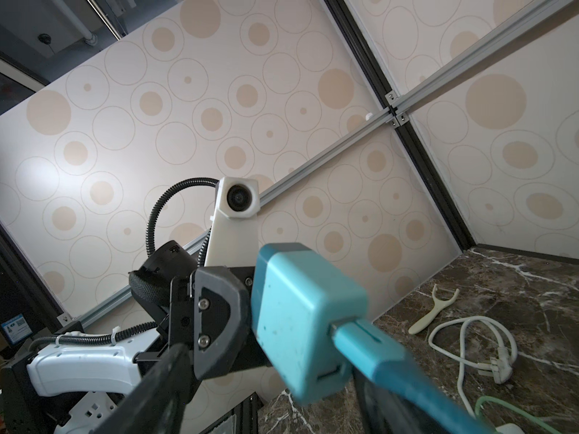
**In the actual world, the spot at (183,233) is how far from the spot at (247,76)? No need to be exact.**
429 mm

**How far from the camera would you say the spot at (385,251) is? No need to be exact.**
733 mm

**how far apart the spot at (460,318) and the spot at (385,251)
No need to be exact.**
244 mm

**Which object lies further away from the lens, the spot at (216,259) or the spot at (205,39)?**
The spot at (205,39)

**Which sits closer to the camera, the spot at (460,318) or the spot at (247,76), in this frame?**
The spot at (460,318)

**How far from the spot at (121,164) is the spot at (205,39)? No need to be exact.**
376 mm

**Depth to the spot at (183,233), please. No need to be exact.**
631 mm

